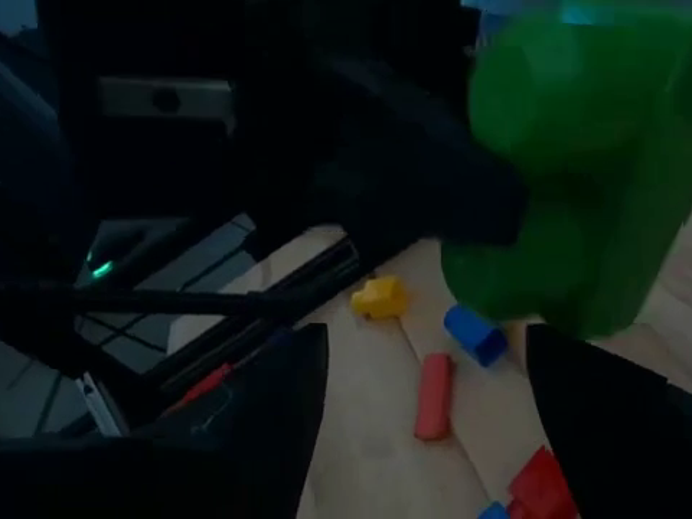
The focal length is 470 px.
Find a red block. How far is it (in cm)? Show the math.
Pixel: (433, 417)
Edge pixels: (431, 440), (436, 354)
Size in pixels = √((436 − 431)² + (440 − 354)²) = 86 px
Actual size ≈ 7.6 cm
Depth = focal length × actual size ÷ size in pixels = 470 × 7.6 ÷ 86 = 41.5 cm
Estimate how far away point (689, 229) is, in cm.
39.4
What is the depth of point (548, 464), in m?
0.30
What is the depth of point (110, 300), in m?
0.51
